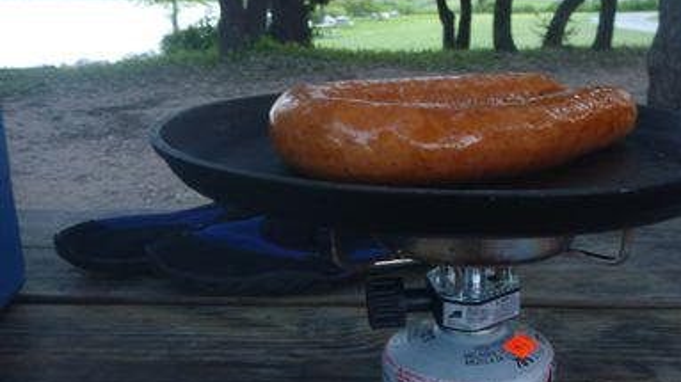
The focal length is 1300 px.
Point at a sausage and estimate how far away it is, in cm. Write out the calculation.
Position in the image: (441, 130)
Opposite edges: (271, 134), (633, 123)
Span in pixels = √((633 - 271)² + (134 - 123)²) = 362 px
Actual span ≈ 22.3 cm
Depth = focal length × actual span / span in pixels = 1300 × 22.3 / 362 = 80.1 cm
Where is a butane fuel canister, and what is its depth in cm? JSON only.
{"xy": [464, 374], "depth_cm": 79.2}
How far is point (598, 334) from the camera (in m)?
0.99
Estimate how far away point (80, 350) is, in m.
0.94
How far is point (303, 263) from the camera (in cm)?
108.6
